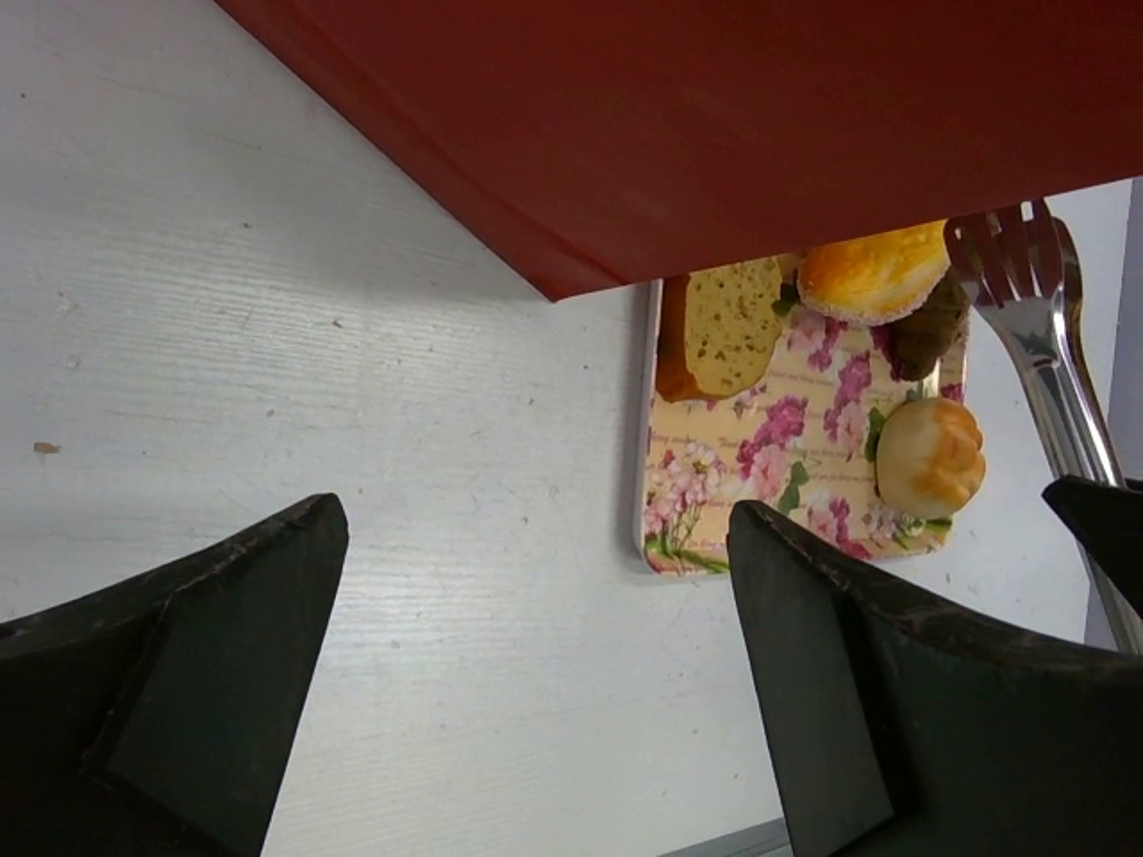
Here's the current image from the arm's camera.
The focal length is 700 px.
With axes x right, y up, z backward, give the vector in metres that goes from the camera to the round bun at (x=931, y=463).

0.238, -0.018, -0.443

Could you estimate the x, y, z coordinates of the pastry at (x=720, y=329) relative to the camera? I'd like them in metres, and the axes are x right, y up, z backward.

0.083, 0.054, -0.356

